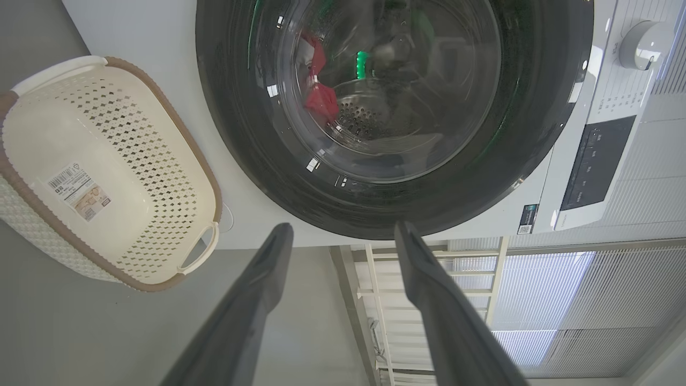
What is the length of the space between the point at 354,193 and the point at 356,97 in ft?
0.530

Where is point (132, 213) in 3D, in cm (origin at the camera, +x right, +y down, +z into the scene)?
(-36.7, 4.5, 45.0)

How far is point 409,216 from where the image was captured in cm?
40.5

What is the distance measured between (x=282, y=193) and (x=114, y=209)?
28.4 cm

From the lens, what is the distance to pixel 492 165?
35.5 cm

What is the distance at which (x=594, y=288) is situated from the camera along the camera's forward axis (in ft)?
4.928

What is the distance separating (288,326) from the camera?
3.106 feet

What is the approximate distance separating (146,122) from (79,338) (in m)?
0.330

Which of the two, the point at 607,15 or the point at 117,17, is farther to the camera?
the point at 117,17

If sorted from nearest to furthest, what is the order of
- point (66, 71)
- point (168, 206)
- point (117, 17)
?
1. point (66, 71)
2. point (117, 17)
3. point (168, 206)

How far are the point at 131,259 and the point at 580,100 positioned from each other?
68.0cm

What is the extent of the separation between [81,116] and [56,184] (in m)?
0.109

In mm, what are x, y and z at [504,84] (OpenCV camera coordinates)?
(201, -127, 319)

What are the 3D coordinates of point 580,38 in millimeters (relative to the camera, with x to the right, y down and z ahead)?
(239, -149, 250)

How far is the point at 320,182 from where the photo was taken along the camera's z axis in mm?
402

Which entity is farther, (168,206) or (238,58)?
(168,206)

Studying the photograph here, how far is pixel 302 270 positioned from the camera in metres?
1.102

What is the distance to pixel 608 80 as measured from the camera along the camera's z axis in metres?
0.304

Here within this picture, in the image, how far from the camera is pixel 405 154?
0.419 metres

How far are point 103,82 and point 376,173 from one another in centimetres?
40.6

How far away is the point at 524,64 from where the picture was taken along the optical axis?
0.952 feet

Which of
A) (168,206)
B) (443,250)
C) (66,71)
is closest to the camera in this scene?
(66,71)

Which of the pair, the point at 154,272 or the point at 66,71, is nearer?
the point at 66,71
